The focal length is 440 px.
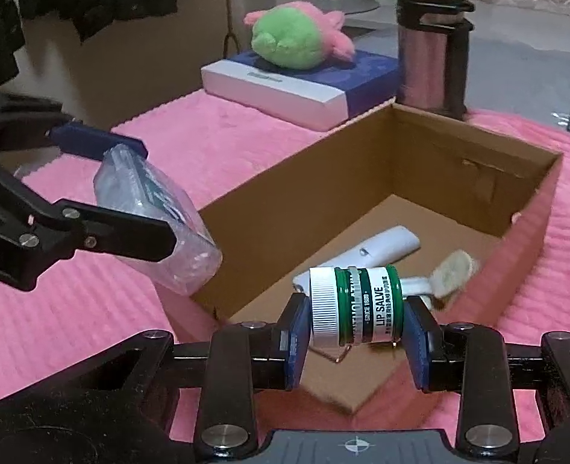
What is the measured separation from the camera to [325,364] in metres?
0.382

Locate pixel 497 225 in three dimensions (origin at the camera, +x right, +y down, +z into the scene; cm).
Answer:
(23.4, -0.4, 46.3)

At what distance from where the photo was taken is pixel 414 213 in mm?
530

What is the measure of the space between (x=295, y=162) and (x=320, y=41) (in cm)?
46.2

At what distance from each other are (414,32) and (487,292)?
491 mm

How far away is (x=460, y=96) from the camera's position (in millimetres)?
677

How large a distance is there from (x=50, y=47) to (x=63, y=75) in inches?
4.52

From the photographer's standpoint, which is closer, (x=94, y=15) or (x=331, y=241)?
(x=331, y=241)

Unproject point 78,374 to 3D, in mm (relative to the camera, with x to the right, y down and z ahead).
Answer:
(-39, 26, 74)

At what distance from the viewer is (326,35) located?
0.791 meters

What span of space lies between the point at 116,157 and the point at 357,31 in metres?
1.182

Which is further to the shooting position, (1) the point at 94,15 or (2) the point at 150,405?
(1) the point at 94,15

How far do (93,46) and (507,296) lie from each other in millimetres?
1567

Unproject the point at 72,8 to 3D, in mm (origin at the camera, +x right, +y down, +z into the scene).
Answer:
(-639, -615, 1085)

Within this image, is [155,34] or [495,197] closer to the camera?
[495,197]

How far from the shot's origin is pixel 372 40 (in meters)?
1.128

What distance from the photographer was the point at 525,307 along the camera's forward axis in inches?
15.20

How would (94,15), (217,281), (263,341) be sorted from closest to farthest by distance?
(263,341) → (217,281) → (94,15)

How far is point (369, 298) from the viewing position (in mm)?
134

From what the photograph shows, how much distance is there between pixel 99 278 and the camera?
504 millimetres

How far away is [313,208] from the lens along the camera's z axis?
1.540ft

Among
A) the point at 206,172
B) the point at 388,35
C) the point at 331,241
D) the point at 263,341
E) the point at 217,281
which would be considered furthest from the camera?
the point at 388,35
